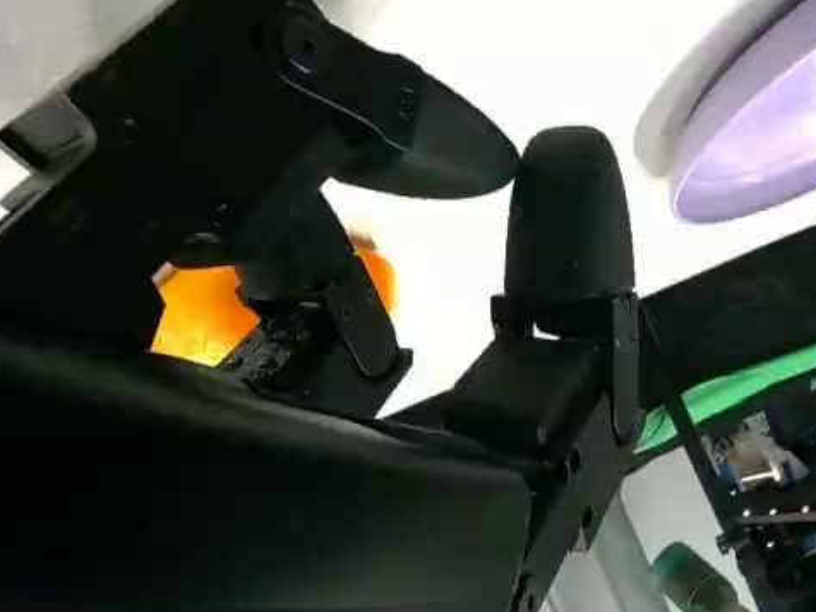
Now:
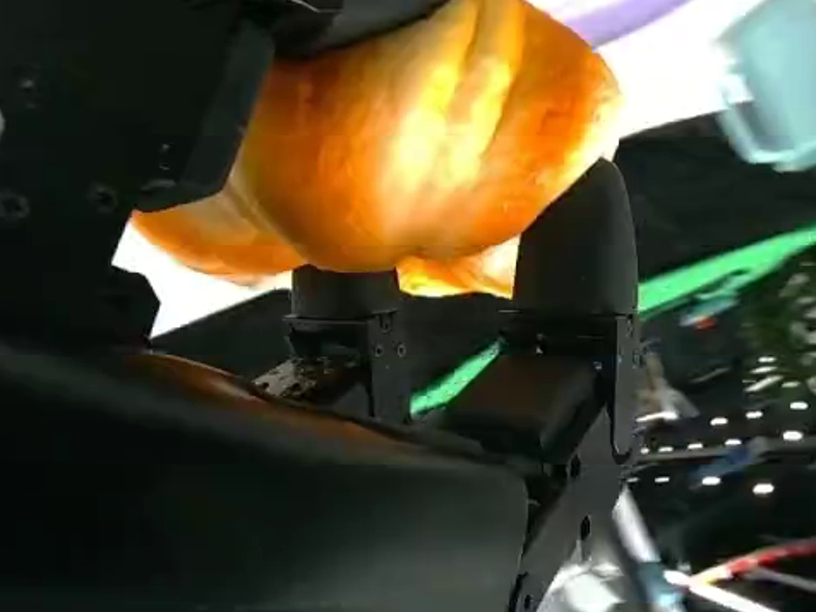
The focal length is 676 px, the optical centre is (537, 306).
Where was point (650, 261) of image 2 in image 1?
[789, 336]
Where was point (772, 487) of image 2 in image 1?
out of view
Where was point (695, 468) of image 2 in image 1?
[809, 534]
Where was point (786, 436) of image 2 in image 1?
out of view
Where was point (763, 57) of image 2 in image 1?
out of view
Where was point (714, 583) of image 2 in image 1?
out of view
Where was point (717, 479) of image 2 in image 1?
out of view
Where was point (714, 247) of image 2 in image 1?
out of view
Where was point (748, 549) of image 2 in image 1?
out of view
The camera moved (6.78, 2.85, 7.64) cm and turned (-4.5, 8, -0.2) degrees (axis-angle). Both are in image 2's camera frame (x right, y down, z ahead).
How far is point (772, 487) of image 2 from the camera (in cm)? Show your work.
In image 1: out of view, so can't triangulate
Estimated depth ≈ 468.2 cm
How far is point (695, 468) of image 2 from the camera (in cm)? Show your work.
In image 1: (809, 534)
Lens distortion: small
With the camera's turn undone = (809, 534) rotated by (4.5, -8, 0.2) degrees = (699, 468)
Disparity in x = 699 − 695 = 4 px, too small to triangulate
Estimated depth ≈ 492.6 cm
